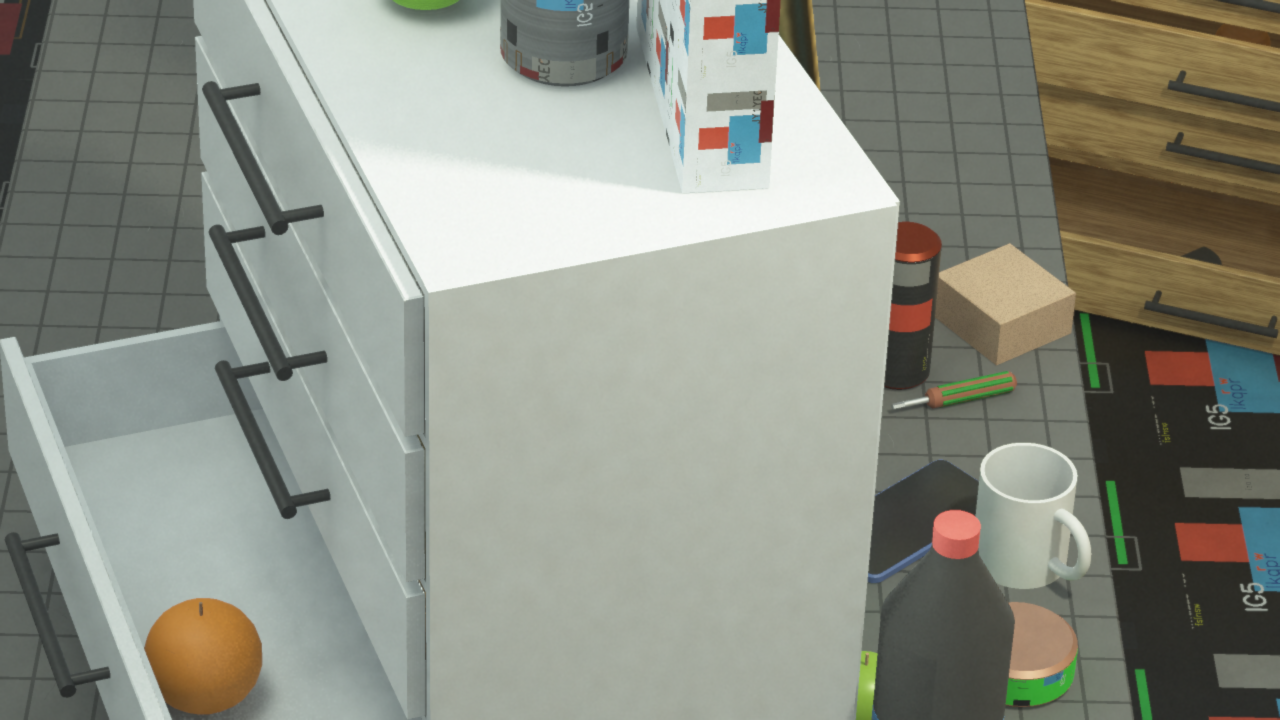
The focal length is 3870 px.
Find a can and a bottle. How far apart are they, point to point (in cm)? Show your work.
Can: pixel (912, 306), depth ≈ 306.7 cm
Bottle: pixel (945, 634), depth ≈ 250.2 cm
Gap in the image plane ≈ 22.1 cm
Depth gap = 306.7 - 250.2 = 56.5 cm
Distance = √(gap in the image plane² + depth gap²) = √(22.1² + 56.5²) = 60.7 cm
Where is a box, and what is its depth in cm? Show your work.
Location: (1004, 304)
Edge pixels: (948, 327), (1058, 280)
Apparent size = √((1058 - 948)² + (327 - 280)²) = 120 px
Real size ≈ 9.8 cm
Depth = focal length × real size / apparent size = 3870 × 9.8 / 120 = 316.1 cm
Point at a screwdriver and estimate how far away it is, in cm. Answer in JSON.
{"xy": [964, 391], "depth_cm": 309.9}
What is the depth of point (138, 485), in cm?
279.8
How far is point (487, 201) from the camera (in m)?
2.31
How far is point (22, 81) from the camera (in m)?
5.09
